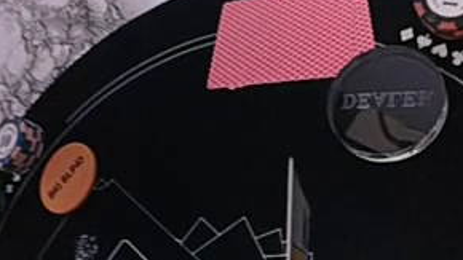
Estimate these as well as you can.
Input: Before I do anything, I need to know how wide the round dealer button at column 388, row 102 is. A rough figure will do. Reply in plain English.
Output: The round dealer button at column 388, row 102 is roughly 0.06 meters across.
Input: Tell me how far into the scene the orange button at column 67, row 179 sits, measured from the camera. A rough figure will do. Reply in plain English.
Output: The image puts the orange button at column 67, row 179 at a depth of 0.34 meters.
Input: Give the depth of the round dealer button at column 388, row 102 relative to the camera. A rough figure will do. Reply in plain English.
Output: The distance between the lens and the round dealer button at column 388, row 102 is 0.26 meters.
